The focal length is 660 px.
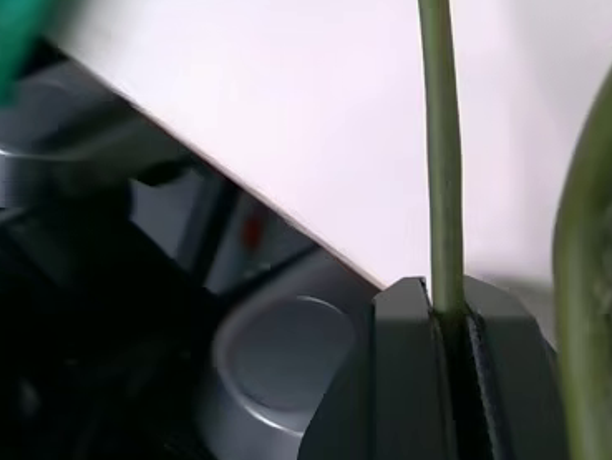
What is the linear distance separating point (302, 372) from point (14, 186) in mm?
196

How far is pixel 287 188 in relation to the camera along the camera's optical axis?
0.481 ft

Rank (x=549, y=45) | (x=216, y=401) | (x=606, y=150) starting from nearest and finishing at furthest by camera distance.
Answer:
(x=606, y=150) → (x=549, y=45) → (x=216, y=401)

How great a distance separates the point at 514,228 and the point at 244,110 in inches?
2.75

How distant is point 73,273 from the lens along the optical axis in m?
0.31

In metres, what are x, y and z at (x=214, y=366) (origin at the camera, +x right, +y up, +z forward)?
(-0.039, -0.059, 0.288)

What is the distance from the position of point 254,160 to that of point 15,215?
0.703 ft

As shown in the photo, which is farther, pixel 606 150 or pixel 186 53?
pixel 186 53

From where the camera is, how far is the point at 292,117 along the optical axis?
5.65 inches

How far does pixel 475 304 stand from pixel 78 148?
33.4cm

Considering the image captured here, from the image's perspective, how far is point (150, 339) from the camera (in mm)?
316

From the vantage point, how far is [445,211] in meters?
0.09

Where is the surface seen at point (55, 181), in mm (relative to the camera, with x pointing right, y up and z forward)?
(-137, 26, 371)

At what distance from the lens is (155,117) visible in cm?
17.0

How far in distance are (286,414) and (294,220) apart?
149mm

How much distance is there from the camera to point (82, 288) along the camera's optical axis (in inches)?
12.12

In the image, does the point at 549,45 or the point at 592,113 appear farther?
the point at 549,45

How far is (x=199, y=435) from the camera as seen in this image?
0.934ft

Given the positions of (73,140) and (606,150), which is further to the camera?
(73,140)

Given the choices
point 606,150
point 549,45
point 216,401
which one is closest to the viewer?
point 606,150

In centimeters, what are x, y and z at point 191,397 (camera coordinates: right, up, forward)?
(-5.1, -7.5, 29.7)

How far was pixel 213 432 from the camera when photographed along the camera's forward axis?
0.28m

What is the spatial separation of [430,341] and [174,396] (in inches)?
9.61
